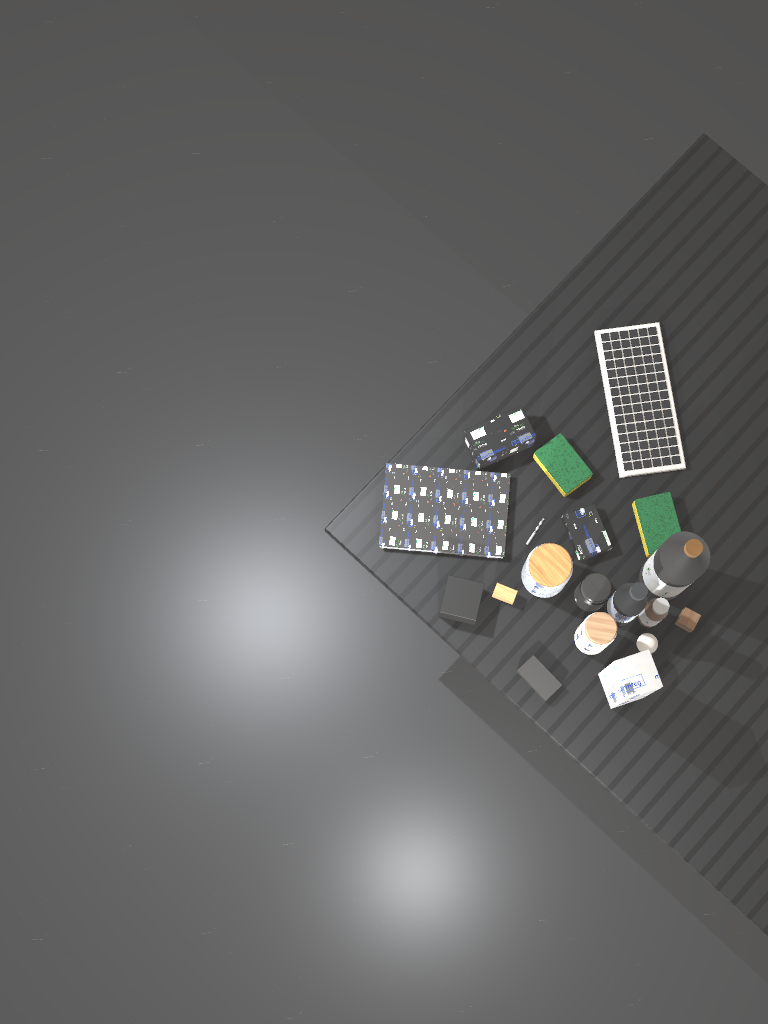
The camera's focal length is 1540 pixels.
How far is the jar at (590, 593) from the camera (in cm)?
295.8
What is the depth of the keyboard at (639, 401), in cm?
313.2
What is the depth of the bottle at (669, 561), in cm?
269.5
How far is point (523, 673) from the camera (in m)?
2.901
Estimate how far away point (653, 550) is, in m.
2.938
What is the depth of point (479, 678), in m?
3.821
